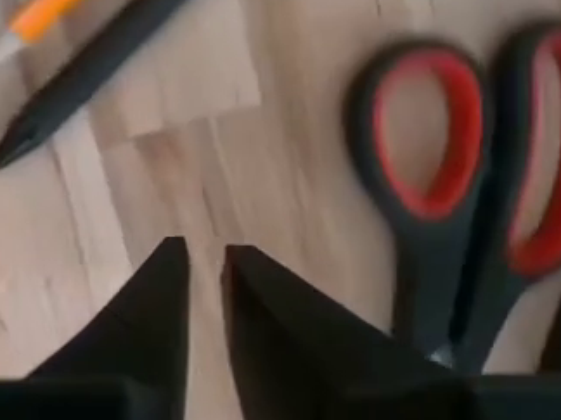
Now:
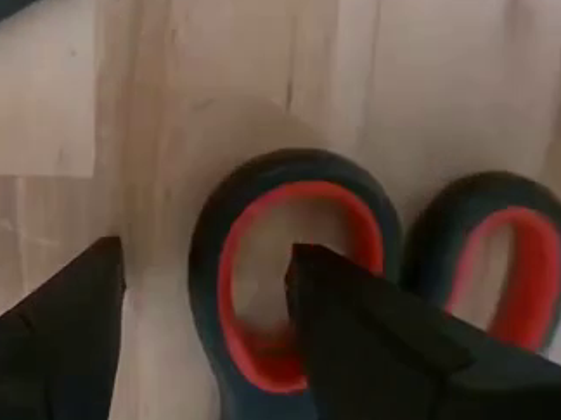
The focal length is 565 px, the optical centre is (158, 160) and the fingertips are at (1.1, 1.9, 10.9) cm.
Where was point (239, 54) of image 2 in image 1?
out of view
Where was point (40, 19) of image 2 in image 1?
[199, 6]
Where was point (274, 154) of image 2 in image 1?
[381, 52]
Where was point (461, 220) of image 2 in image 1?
[521, 54]
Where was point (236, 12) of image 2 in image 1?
out of view
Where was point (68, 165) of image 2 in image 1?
[242, 97]
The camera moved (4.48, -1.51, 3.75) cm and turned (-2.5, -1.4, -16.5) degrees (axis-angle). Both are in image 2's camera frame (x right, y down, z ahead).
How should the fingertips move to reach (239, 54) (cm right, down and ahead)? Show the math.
Same point in image 1: out of view, so can't triangulate
Estimated depth ≈ 9.9 cm
Right of the camera = (x − centre x) × depth ÷ focal length = (239 − 158) × 9.9 ÷ 565 = 1.4 cm
Down from the camera = (y − centre y) × depth ÷ focal length = (54 − 160) × 9.9 ÷ 565 = -1.9 cm
From the fingertips = (right, down, depth) − fingertips = (1.4, -1.9, 9.9) − (1.1, 1.9, 10.9) = (0.3, -3.8, -1.0) cm
Between the fingers? no
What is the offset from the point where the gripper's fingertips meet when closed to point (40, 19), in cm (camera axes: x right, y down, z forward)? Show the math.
Same point in image 1: (199, 6)
Lens distortion: small
Corrected for the turn = (199, 6) rotated by (2.5, 1.4, 16.5) degrees = (260, -1)
Disparity in x = 260 − 40 = 220 px
Pixels from centre = 260 − 158 = 102 px
Depth = (focal length × move right − pixels from centre × move ahead) ÷ disparity = (565 × 4.48 − 102 × 3.75) ÷ 220 = (2531.2 − 382.5) ÷ 220 = 2148.7 ÷ 220 = 9.8 cm
Right of the camera = (x − centre x) × depth ÷ focal length = (40 − 158) × 9.8 ÷ 565 = -2.0 cm
Down from the camera = (y − centre y) × depth ÷ focal length = (19 − 160) × 9.8 ÷ 565 = -2.4 cm
From the fingertips = (right, down, depth) − fingertips = (-2.0, -2.4, 9.8) − (1.1, 1.9, 10.9) = (-3.1, -4.3, -1.1) cm
Between the fingers? no
